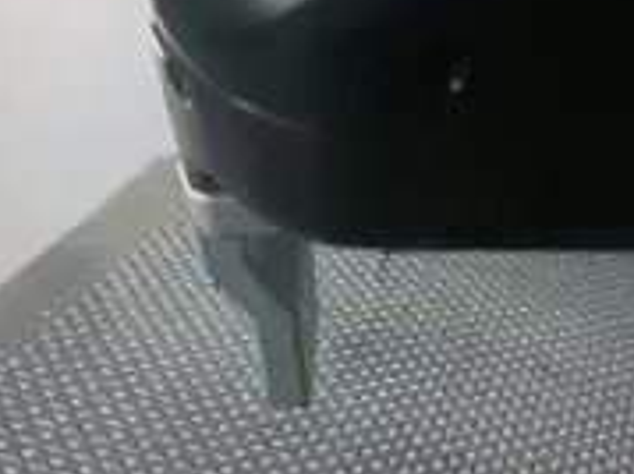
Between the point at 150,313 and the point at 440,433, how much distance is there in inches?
9.98

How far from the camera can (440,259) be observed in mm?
1002

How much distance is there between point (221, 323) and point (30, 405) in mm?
172

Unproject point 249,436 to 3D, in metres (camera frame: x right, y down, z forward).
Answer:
(-0.047, 0.139, 0.748)

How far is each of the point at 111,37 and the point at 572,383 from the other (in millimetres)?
1101

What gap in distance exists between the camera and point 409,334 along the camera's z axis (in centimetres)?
88.5

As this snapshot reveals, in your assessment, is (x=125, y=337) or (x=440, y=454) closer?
(x=440, y=454)

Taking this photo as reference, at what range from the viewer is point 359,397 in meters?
0.80

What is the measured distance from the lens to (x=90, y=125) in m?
1.82

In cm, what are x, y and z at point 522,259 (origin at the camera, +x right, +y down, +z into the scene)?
(19.7, 2.1, 102.1)

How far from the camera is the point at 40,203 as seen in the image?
1927mm

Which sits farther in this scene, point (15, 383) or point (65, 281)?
point (65, 281)

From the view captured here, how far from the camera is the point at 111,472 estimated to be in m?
0.70

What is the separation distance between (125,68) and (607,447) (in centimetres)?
116.5

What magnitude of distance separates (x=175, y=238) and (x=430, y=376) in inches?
10.85

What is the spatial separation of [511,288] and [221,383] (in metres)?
0.31

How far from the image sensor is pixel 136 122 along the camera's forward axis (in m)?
1.78

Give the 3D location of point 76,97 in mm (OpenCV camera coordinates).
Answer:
(-382, -220, 1801)

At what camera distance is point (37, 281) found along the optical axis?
0.89 metres

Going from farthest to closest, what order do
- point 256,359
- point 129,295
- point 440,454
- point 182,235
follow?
1. point 182,235
2. point 129,295
3. point 256,359
4. point 440,454

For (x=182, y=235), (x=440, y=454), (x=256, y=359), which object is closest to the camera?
(x=440, y=454)

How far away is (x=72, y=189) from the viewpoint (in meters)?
1.89
